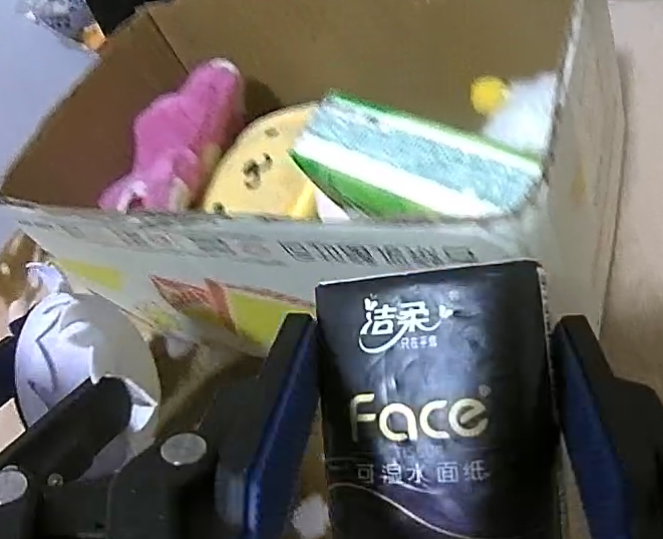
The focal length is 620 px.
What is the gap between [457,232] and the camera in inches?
5.36

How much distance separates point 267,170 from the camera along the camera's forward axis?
287mm

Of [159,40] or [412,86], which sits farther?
[159,40]

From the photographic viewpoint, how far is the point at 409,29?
0.263m

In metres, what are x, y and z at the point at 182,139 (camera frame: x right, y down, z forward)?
(-0.075, -0.062, 0.294)

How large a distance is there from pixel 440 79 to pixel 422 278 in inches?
7.51

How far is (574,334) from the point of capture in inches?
4.17

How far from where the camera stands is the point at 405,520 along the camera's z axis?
0.108 metres

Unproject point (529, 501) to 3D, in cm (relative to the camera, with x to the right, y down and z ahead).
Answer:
(3.3, 4.2, 10.1)

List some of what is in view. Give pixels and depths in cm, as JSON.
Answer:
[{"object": "pink toy", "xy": [178, 129], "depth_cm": 29.6}, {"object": "black tissue pack", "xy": [438, 429], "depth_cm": 10.9}]

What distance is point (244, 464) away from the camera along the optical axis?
8.3 cm

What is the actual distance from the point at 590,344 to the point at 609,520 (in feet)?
0.123

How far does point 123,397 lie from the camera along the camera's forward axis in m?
0.174

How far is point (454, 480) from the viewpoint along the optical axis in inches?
4.17

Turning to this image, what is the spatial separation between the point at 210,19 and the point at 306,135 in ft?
0.545

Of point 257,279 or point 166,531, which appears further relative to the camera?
point 257,279

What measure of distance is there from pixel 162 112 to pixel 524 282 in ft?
0.790

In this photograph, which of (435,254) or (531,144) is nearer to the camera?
(435,254)
